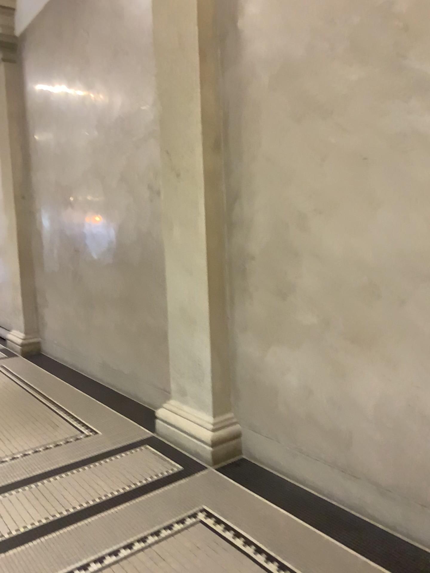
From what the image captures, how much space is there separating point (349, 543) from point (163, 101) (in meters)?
3.00

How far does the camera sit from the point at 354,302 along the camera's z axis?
2.51 m

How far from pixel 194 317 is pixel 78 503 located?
1361mm

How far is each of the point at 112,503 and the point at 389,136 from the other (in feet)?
8.26

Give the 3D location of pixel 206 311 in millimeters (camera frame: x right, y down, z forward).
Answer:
(-67, 179, 3246)

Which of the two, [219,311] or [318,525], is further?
[219,311]

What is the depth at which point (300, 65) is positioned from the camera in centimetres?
264

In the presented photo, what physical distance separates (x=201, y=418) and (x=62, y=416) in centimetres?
153

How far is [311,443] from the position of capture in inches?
112

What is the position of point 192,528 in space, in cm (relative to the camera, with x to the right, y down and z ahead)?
(-12, 130, 254)

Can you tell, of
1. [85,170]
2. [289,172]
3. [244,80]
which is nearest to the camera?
[289,172]

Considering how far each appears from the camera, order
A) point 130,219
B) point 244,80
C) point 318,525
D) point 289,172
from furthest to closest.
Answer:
point 130,219
point 244,80
point 289,172
point 318,525

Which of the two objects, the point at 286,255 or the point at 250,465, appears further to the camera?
the point at 250,465

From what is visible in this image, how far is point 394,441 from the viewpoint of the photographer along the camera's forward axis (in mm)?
2395

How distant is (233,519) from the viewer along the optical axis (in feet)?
8.55

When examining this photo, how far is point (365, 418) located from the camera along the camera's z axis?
8.28ft

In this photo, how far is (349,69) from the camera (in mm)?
2396

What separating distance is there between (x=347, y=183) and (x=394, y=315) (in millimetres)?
715

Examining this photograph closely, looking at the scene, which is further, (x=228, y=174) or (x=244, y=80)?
(x=228, y=174)

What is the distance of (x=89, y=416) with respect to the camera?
4215 millimetres

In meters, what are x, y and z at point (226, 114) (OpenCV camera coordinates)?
(0.07, -1.14, 3.18)

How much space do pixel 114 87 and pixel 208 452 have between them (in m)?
3.26

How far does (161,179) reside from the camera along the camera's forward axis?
355 centimetres
